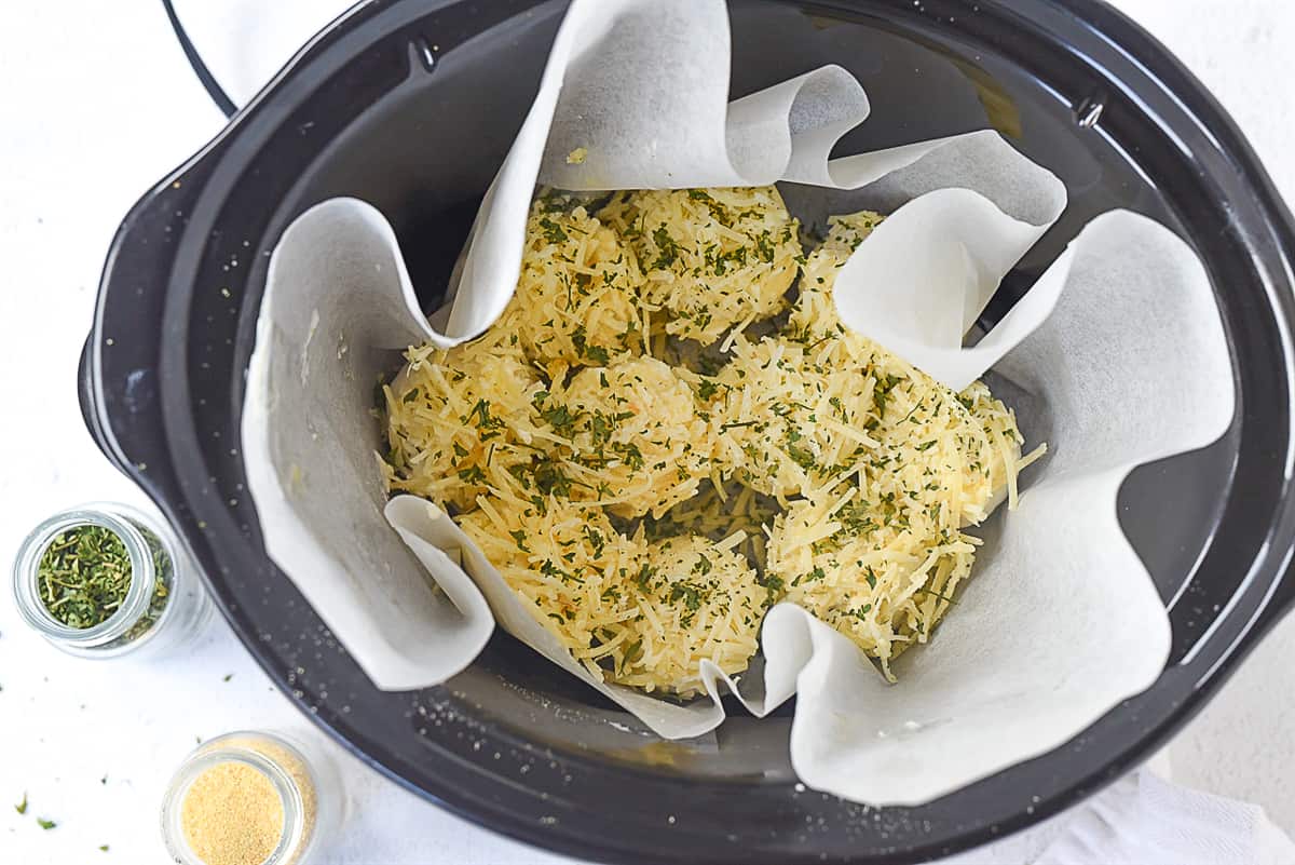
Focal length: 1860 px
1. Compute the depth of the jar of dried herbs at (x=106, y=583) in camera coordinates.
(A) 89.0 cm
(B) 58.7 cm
B
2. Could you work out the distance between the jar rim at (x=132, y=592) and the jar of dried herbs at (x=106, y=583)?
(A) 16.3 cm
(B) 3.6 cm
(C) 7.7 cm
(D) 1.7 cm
D
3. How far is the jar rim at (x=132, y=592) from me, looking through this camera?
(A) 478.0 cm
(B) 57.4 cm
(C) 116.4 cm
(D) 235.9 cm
B
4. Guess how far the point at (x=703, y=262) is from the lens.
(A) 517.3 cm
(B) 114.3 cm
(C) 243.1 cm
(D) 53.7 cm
D
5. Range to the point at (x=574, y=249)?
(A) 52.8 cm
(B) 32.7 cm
A
